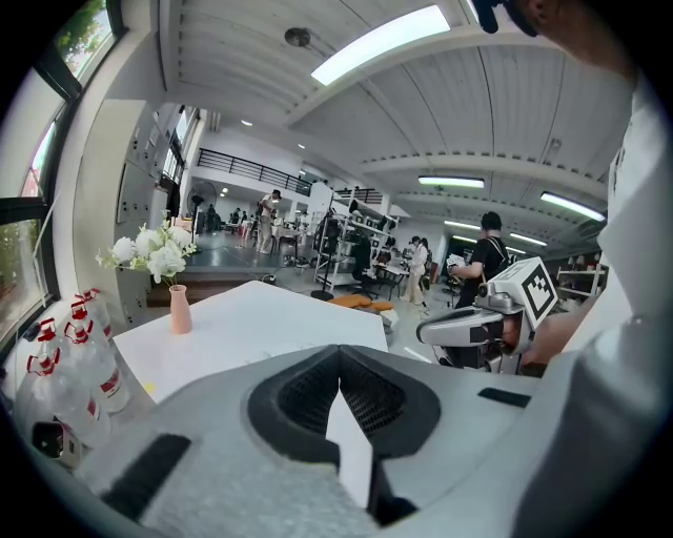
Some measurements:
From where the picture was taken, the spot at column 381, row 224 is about 3.81 metres away.
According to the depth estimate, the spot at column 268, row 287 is 0.82 metres from the camera.
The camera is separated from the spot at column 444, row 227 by 4.20 metres.
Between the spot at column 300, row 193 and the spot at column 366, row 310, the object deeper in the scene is the spot at column 300, row 193.
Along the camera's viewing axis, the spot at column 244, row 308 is 0.56 metres out.
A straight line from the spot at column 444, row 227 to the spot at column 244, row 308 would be 5.32 metres long.
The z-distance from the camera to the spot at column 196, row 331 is 0.36 metres.
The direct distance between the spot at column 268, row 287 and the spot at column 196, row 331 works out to 0.47 metres.
